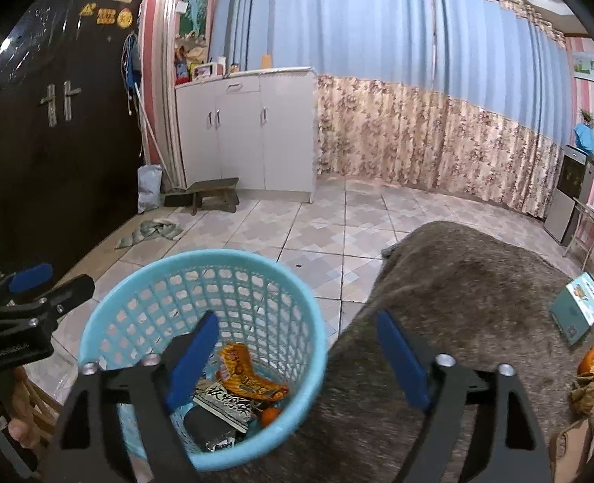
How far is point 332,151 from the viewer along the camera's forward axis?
2.026 m

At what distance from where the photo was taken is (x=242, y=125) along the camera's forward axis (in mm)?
1428

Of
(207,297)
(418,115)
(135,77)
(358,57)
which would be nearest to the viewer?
(207,297)

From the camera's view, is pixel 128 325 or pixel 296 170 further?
pixel 296 170

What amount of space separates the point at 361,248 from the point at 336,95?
54.42 inches

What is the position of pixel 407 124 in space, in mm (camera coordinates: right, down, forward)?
(955, -1014, 1741)

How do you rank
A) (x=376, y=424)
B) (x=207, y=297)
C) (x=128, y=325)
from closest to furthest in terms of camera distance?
(x=376, y=424)
(x=128, y=325)
(x=207, y=297)

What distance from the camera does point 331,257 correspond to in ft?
3.753

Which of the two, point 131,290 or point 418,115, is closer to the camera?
point 131,290

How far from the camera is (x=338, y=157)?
2.048m

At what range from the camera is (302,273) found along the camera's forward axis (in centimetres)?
104.2

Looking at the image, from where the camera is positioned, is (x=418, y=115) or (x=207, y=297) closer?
(x=207, y=297)

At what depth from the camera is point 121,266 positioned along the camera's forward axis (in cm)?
104.2

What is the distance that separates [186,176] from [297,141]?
897mm

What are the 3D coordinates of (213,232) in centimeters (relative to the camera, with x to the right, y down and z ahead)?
(-48.3, -5.3, 133.4)

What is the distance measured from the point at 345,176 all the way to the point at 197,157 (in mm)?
1300

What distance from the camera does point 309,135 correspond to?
1.430 metres

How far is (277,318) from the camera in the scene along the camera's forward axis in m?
0.283

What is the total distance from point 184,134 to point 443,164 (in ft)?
7.250

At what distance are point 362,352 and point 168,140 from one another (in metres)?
1.849

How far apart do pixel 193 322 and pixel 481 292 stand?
389 mm

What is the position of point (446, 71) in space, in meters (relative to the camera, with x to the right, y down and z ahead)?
(1.287, -1.480, 1.367)

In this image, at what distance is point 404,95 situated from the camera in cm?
160.8
